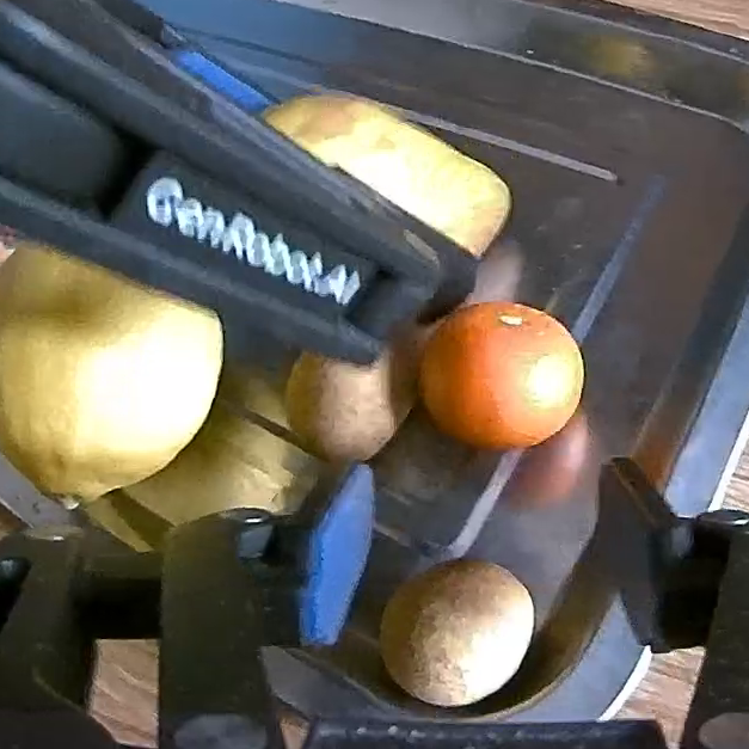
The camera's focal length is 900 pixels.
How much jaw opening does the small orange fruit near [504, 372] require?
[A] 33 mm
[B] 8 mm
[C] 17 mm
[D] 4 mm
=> A
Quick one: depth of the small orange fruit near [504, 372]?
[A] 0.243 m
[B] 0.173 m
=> B
